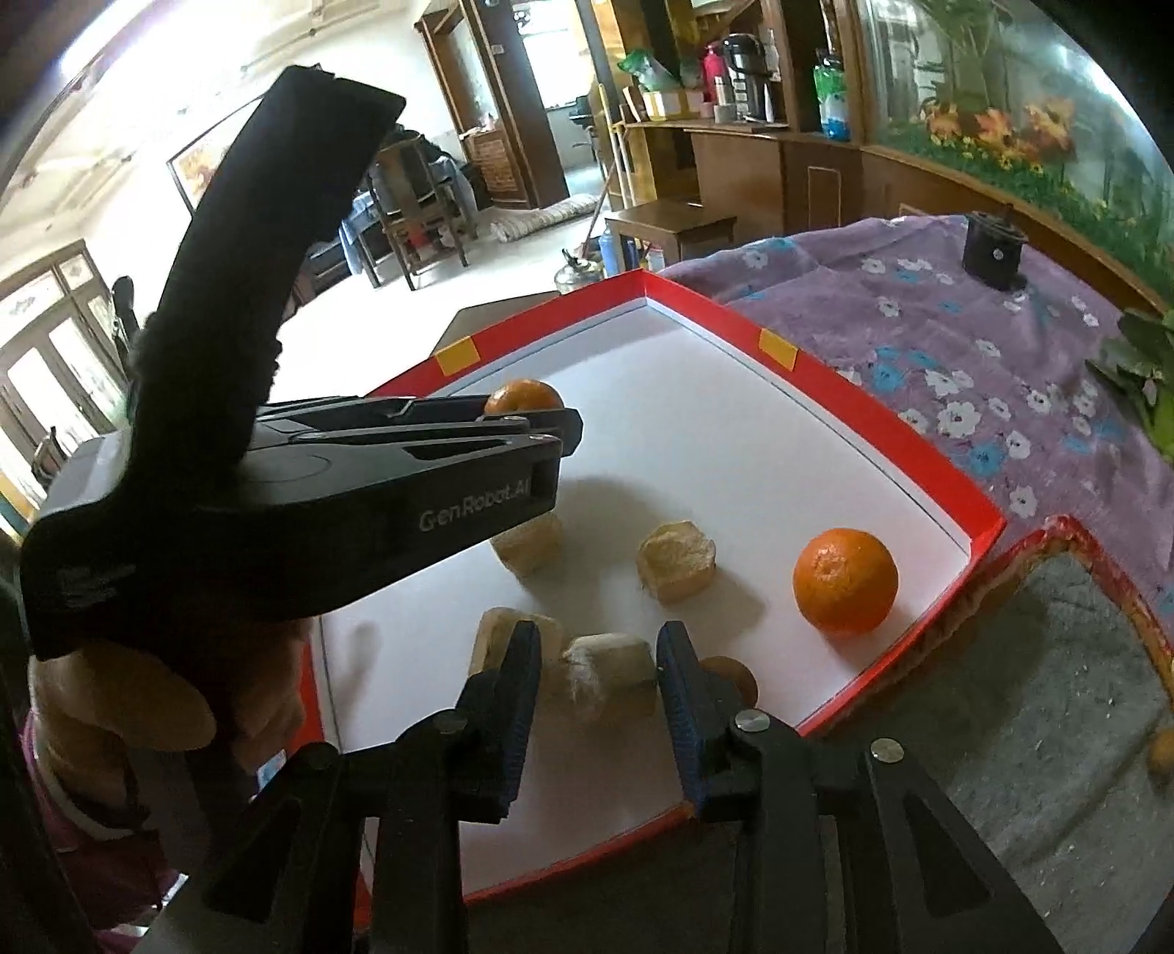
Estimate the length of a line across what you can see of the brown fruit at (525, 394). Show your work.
Real size ≈ 2.7 cm
Edges: (489, 398), (557, 392)
Size in pixels = √((557 − 489)² + (398 − 392)²) = 68 px
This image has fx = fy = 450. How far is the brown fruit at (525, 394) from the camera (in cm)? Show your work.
Depth = focal length × real size / size in pixels = 450 × 2.7 / 68 = 17.9 cm
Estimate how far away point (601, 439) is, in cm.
20.8
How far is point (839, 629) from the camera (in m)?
0.12
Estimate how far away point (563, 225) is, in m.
2.58
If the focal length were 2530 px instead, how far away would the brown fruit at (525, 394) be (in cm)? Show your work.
Depth = focal length × real size / size in pixels = 2530 × 2.7 / 68 = 100.5 cm
